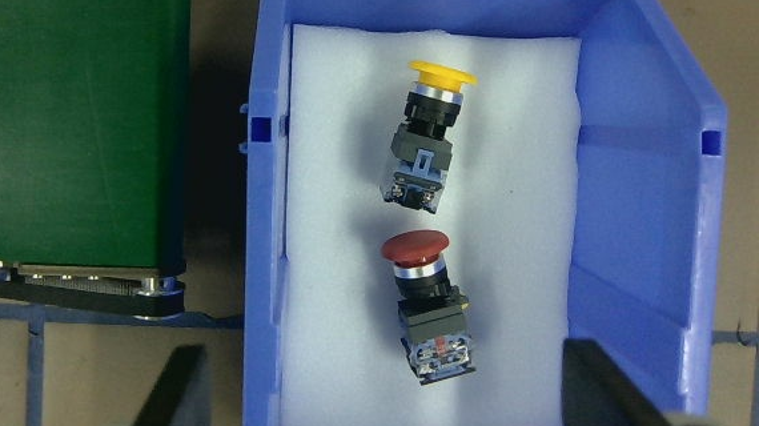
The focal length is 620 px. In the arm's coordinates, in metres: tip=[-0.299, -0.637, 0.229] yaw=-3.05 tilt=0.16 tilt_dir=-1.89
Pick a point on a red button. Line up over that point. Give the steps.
Red button: at (420, 248)
Spot straight below the gripper: (336, 246)
Error right in the image ≈ 0.044 m
Error up in the image ≈ 0.002 m
Image right, in the arm's axes = (cos(yaw), sin(yaw)) = (cos(-3.05), sin(-3.05)) = (-0.996, -0.091)
Image up, in the arm's axes = (-sin(yaw), cos(yaw)) = (0.091, -0.996)
Move = error right × image right + error up × image up = 0.044 × (-0.996, -0.091) + 0.002 × (0.091, -0.996) = (-0.044, -0.006) m
Goal = tip + move = (-0.299, -0.637) + (-0.044, -0.006) = (-0.343, -0.643) m
Distance to move = √((-0.044)² + (-0.006)²) = 0.044 m
Lined up to begin with (within 0.02 m)? 0.044 ≥ 0.02, so no
